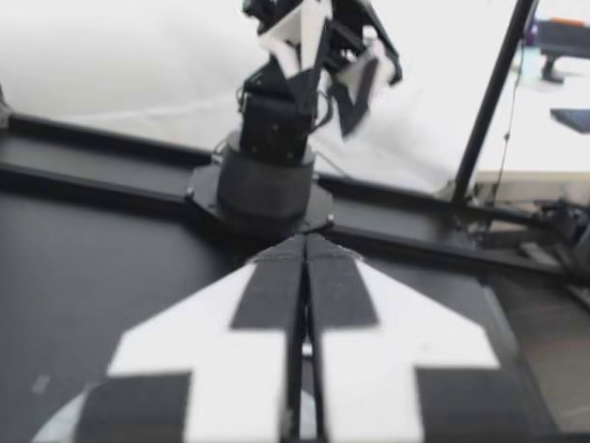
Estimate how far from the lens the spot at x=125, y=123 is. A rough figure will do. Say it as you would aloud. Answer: one hundred six centimetres
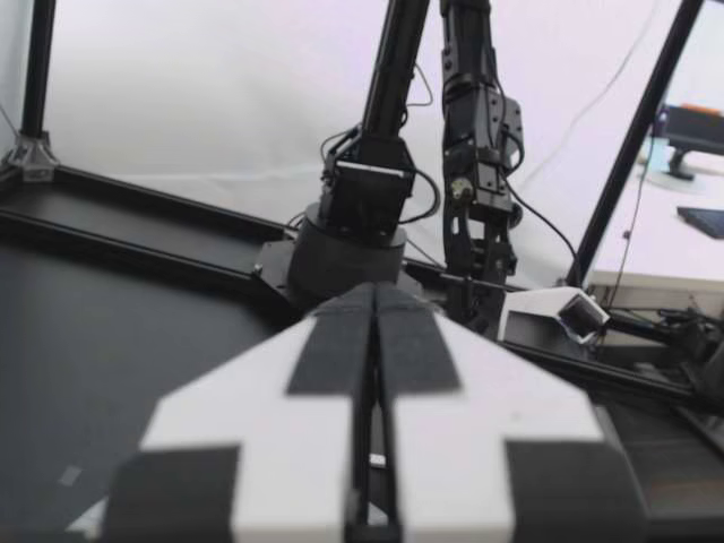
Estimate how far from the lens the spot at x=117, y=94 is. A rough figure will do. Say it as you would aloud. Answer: one hundred one centimetres
